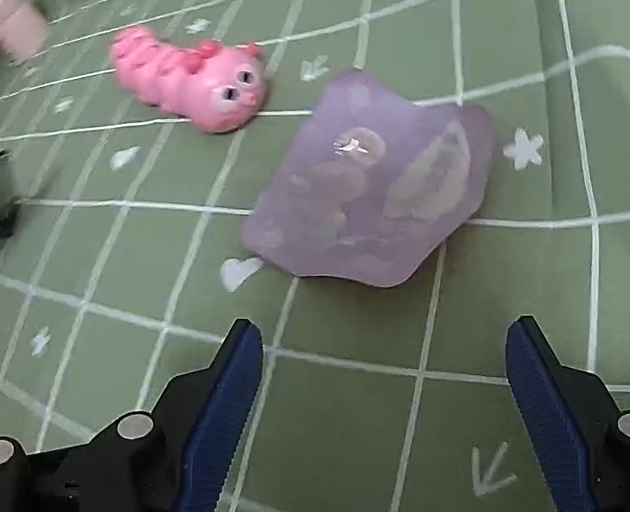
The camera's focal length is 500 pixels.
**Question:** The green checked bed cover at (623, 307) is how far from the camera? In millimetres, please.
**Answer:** 117 millimetres

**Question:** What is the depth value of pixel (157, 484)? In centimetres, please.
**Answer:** 7.3 centimetres

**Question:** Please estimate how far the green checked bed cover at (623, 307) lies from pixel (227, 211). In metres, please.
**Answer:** 0.143 metres

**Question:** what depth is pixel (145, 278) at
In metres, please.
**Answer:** 0.192 metres

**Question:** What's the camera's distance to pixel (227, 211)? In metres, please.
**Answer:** 0.191 metres

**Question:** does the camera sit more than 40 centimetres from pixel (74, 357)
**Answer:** no

